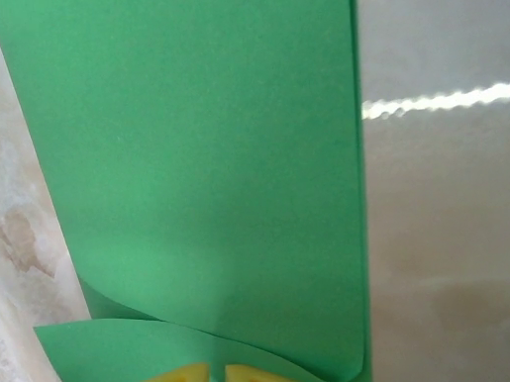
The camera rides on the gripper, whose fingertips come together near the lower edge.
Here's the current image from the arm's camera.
need the TCP aimed at the green sheet located at 193,116, camera frame up or down?
Answer:
up
